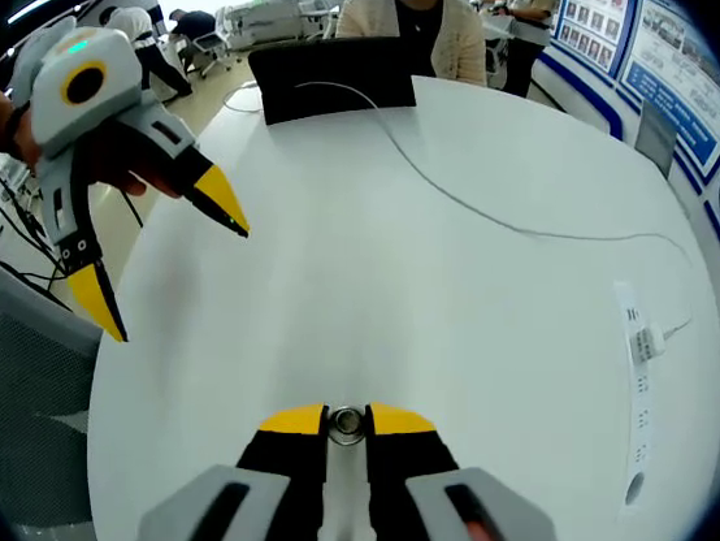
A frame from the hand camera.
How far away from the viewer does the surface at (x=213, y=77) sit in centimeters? Maybe 238cm.
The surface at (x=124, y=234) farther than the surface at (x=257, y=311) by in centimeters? The surface at (x=124, y=234) sits 105cm further back.
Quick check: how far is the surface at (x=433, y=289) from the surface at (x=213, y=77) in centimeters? Roughly 372cm.
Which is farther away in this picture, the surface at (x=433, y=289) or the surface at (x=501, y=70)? The surface at (x=501, y=70) sits farther back.
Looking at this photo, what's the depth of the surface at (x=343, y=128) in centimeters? 33cm from the camera.
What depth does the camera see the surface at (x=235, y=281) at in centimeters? It's 22cm away.
